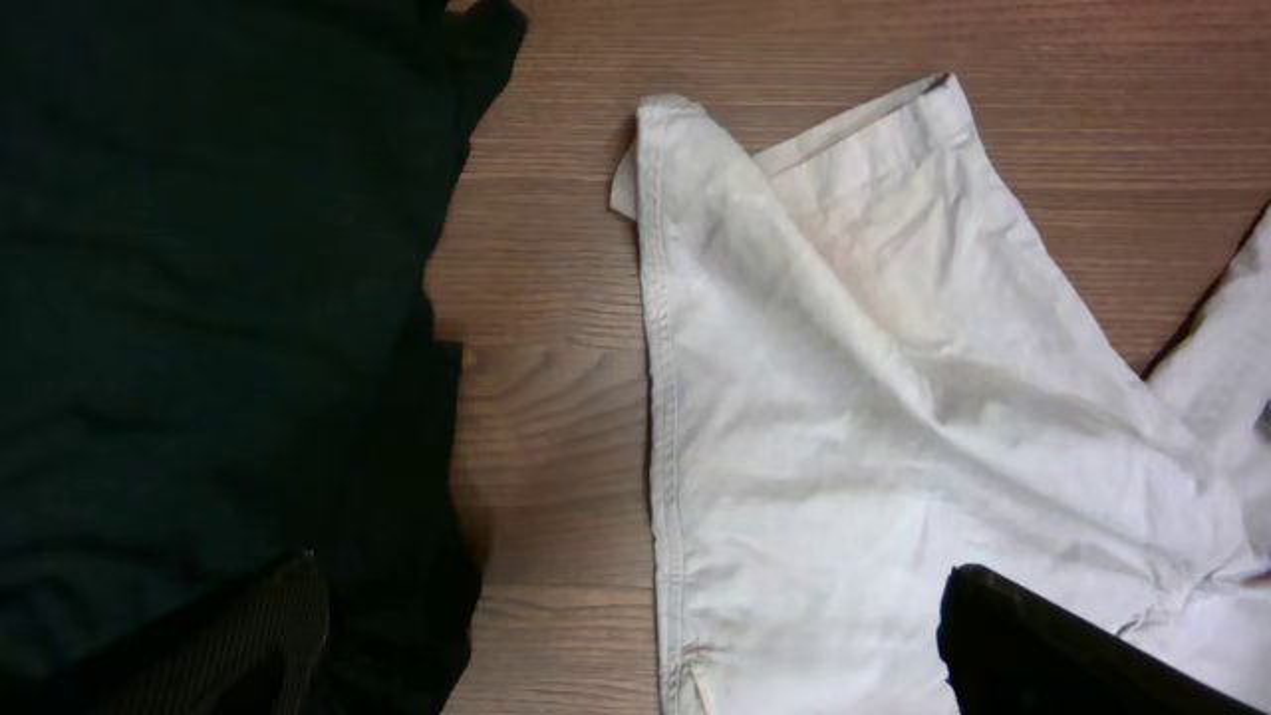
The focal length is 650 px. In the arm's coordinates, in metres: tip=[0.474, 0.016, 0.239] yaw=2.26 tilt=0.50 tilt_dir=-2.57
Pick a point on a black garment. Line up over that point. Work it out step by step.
Black garment: pixel (235, 132)
Spot straight below the gripper: (605, 441)
Gap right in the image ≈ -0.178 m
Gap up in the image ≈ 0.149 m
Image right, in the arm's axes = (cos(yaw), sin(yaw)) = (cos(2.26), sin(2.26)) = (-0.636, 0.772)
Image up, in the arm's axes = (-sin(yaw), cos(yaw)) = (-0.772, -0.636)
Move = gap right × image right + gap up × image up = -0.178 × (-0.636, 0.772) + 0.149 × (-0.772, -0.636) = (-0.002, -0.232) m
Goal = tip + move = (0.474, 0.016) + (-0.002, -0.232) = (0.472, -0.216) m
Length of the move = √((-0.002)² + (-0.232)²) = 0.232 m
Lined up to begin with (within 0.02 m)? 0.232 ≥ 0.02, so no
